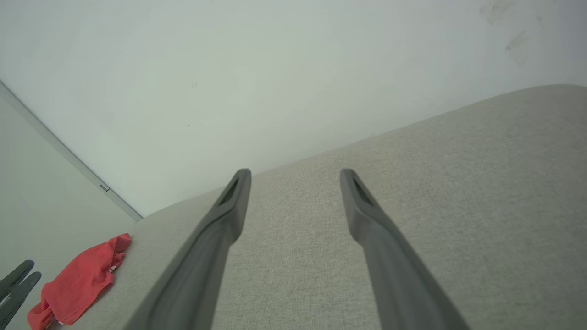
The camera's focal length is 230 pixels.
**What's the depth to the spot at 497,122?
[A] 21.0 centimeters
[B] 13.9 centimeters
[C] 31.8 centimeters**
C

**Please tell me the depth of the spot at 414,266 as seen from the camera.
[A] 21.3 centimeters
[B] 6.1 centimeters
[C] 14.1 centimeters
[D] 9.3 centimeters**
B

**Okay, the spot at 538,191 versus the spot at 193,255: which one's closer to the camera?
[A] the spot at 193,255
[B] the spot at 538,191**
A

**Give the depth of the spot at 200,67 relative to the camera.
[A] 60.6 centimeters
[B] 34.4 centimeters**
A

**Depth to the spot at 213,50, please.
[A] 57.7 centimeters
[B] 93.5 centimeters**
A

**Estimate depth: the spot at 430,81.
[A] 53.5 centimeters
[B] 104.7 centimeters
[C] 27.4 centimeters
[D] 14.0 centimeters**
A

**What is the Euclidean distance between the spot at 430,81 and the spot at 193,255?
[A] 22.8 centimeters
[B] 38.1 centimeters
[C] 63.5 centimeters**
C

